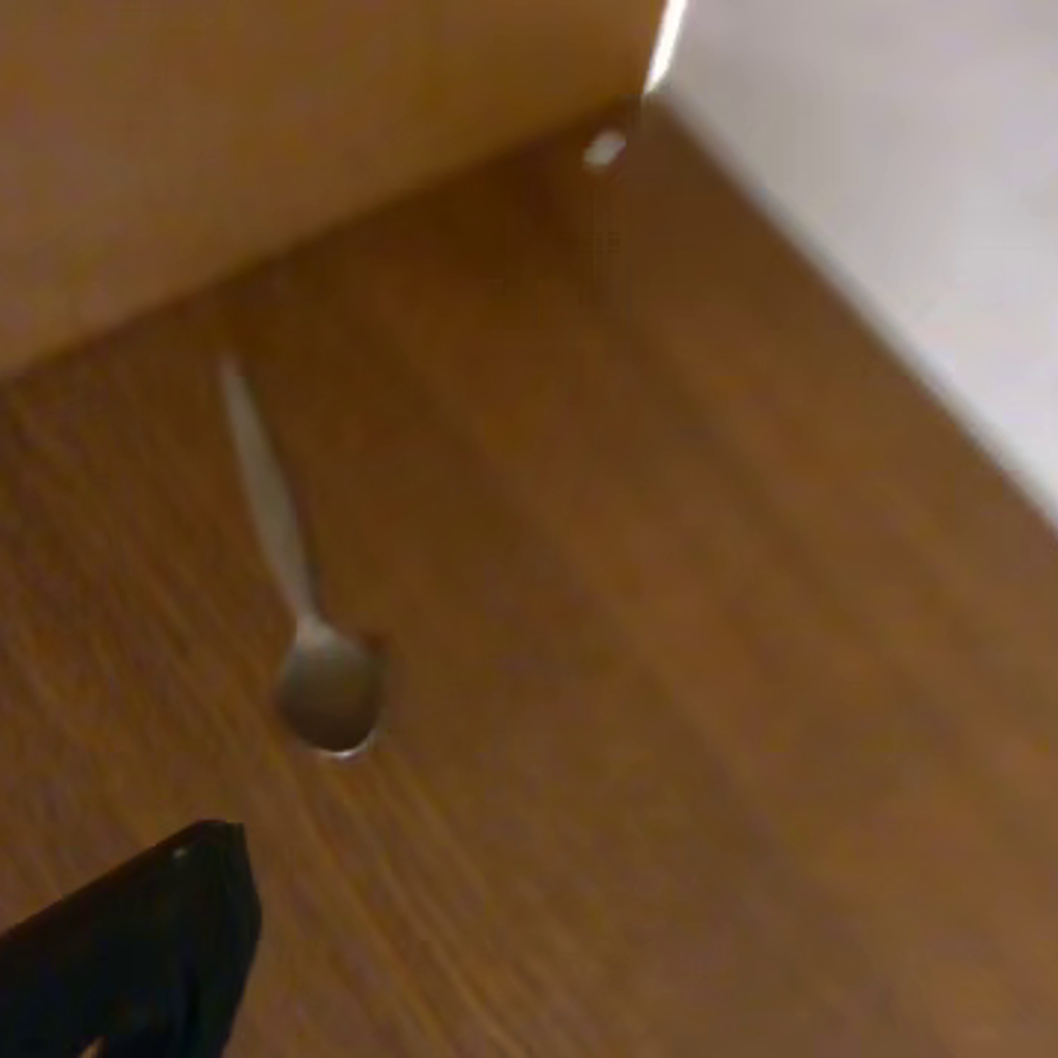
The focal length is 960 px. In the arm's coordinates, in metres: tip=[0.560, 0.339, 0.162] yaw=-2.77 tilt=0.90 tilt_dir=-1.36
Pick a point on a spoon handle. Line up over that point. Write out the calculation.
Spoon handle: pixel (277, 527)
Where the gripper would land: (535, 927)
Gap right in the image ≈ -0.081 m
Gap up in the image ≈ 0.106 m
Image right, in the arm's axes = (cos(yaw), sin(yaw)) = (cos(-2.77), sin(-2.77)) = (-0.932, -0.363)
Image up, in the arm's axes = (-sin(yaw), cos(yaw)) = (0.363, -0.932)
Move = gap right × image right + gap up × image up = -0.081 × (-0.932, -0.363) + 0.106 × (0.363, -0.932) = (0.114, -0.069) m
Target = tip + move = (0.560, 0.339) + (0.114, -0.069) = (0.674, 0.270) m
Distance to move = √(0.114² + (-0.069)²) = 0.133 m
Lined up before the move (within 0.02 m)? 0.133 ≥ 0.02, so no
